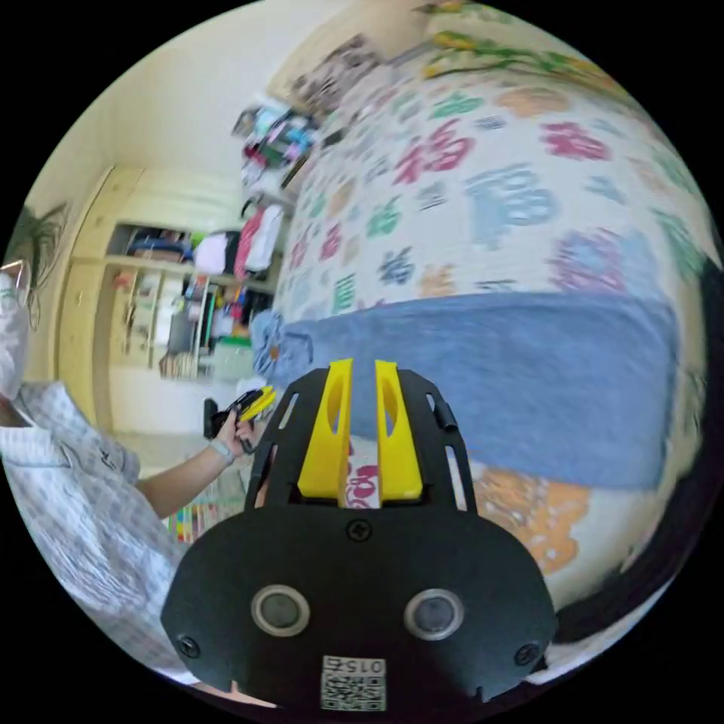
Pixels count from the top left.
Q1. i need the depth for the point at <200, 228>
A1. ~1.44 meters

Q2. Less than 0.097 meters between the lens and the point at <477, 398>? Return a boolean.
A2. False

Q3. I want to know how far the point at <188, 338> is from the camera.
A3. ~1.80 meters

Q4. Figure out the depth difference between the point at <174, 392> and the closer point at <474, 381>
A4. ~1.55 meters

Q5. Distance from camera to the point at <200, 359>: does it exceed 4 meters? Return a boolean.
A5. False

Q6. What's the distance from my viewpoint to the point at <395, 213>?
A6. ~0.32 meters

Q7. How far would I have to move to get from the point at <474, 381> to the point at <188, 338> in a straight line?
A7. ~2.56 meters

